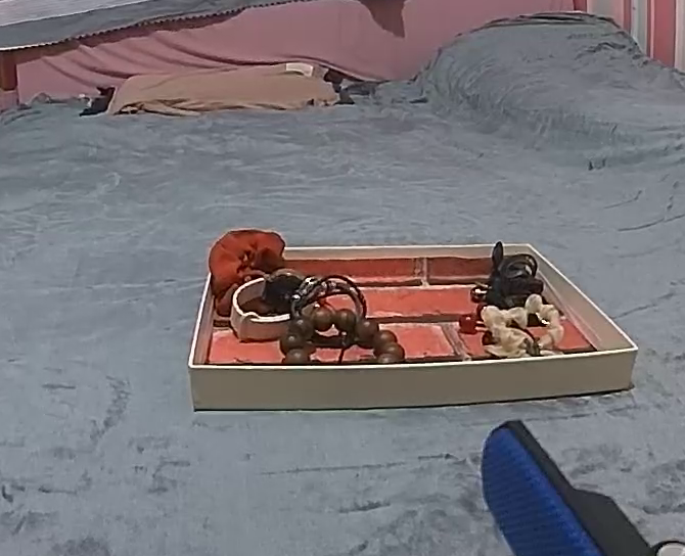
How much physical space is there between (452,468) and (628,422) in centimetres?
14.5

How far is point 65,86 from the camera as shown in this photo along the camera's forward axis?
6.134ft

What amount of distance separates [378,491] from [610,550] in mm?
287

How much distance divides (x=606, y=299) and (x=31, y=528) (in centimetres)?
54.6

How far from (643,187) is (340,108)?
3.152ft

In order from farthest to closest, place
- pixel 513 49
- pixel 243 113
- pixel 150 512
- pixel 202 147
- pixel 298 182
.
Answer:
pixel 513 49
pixel 243 113
pixel 202 147
pixel 298 182
pixel 150 512

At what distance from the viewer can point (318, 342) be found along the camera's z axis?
1.650ft

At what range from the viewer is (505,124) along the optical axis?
1.372 m

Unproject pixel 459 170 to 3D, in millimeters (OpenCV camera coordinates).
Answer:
(207, -184, 1078)

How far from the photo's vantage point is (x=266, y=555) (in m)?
0.299

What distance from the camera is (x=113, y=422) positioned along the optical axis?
39.6 centimetres

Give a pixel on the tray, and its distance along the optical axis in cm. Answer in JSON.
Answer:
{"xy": [410, 379], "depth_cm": 42.0}

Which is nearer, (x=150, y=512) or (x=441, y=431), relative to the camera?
(x=150, y=512)

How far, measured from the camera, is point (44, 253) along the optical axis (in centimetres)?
68.0

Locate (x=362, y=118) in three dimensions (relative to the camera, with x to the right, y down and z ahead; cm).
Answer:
(5.6, -39.5, 153.6)

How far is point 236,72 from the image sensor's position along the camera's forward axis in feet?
6.026

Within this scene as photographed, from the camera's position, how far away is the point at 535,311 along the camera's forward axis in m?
0.506

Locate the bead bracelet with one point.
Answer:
(339, 340)

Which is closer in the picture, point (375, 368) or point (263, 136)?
point (375, 368)
